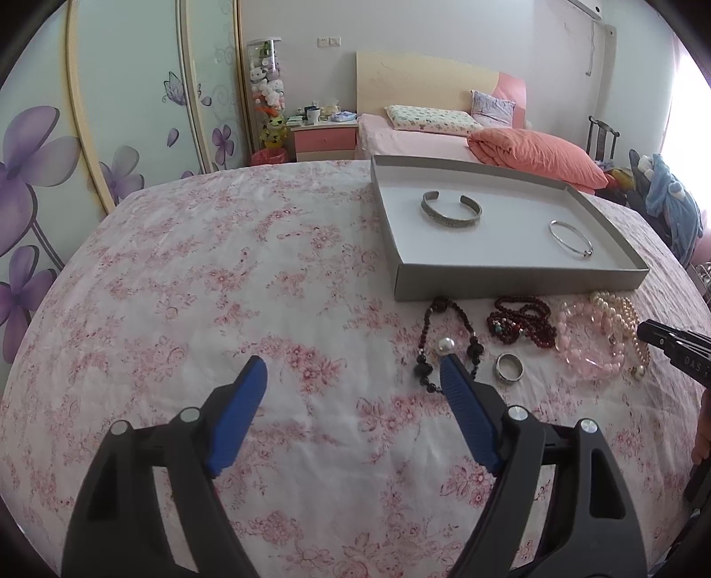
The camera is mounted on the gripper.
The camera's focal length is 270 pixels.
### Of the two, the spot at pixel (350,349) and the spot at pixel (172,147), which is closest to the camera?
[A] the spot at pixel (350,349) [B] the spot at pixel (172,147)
A

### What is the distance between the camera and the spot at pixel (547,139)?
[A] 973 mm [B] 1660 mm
A

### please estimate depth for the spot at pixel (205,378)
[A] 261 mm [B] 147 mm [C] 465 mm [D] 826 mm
B

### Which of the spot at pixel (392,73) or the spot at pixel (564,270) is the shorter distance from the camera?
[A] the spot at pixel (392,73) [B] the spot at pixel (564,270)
B

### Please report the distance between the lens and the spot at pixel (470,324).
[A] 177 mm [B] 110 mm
A

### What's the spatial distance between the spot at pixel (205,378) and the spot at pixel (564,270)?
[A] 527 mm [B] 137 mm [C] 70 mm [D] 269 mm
D

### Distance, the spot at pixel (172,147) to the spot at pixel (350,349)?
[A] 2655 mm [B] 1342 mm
B

